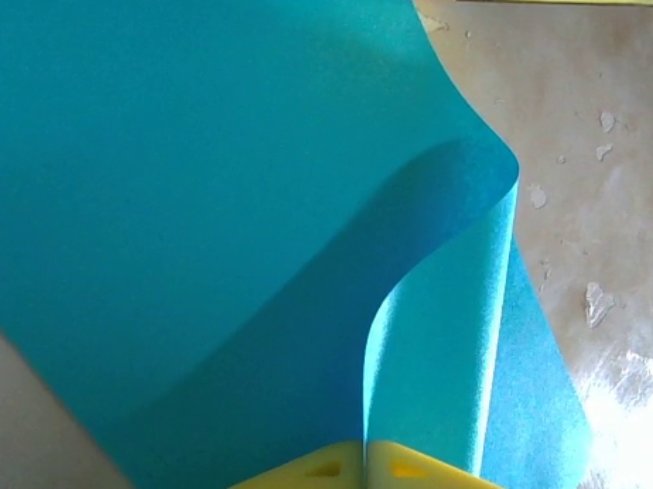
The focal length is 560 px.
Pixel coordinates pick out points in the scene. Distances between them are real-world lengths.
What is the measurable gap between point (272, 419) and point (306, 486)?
0.064ft

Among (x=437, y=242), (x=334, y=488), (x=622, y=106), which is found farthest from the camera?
(x=622, y=106)

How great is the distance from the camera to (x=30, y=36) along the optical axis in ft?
0.251

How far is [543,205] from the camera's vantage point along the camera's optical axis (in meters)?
0.147

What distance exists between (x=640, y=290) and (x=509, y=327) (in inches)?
3.04

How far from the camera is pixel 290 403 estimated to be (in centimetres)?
9.4

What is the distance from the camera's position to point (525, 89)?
144 millimetres

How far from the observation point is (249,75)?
0.095 m

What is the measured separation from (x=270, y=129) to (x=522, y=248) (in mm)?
76

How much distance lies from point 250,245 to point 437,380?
4.6 centimetres

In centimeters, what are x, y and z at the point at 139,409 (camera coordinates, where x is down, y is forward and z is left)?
(2.4, 8.1, 2.7)

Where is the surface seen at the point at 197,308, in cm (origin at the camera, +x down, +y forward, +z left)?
(1.0, 8.7, 2.0)

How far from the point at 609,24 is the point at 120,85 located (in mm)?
158

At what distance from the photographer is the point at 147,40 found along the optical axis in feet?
0.281

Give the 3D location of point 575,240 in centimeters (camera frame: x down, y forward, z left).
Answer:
(-0.1, 15.6, -7.2)

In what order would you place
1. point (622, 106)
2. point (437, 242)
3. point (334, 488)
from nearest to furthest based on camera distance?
1. point (334, 488)
2. point (437, 242)
3. point (622, 106)

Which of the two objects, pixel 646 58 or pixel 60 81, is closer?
pixel 60 81

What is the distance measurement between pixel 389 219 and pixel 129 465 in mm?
62

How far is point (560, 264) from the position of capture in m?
0.150

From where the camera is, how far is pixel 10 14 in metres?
0.075

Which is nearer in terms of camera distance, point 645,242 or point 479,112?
point 479,112

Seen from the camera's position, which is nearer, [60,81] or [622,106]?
[60,81]

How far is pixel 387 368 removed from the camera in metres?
0.103
